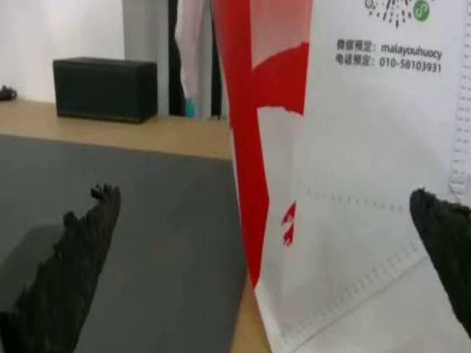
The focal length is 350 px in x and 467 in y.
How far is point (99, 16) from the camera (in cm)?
85.5
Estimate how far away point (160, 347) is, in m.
0.260
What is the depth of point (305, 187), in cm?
21.8
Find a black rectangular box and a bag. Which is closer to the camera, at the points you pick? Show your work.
Black rectangular box: pixel (105, 89), depth ≈ 76.8 cm
Bag: pixel (392, 68), depth ≈ 19.6 cm
Depths: 19.6 < 76.8
Closer to the camera: bag
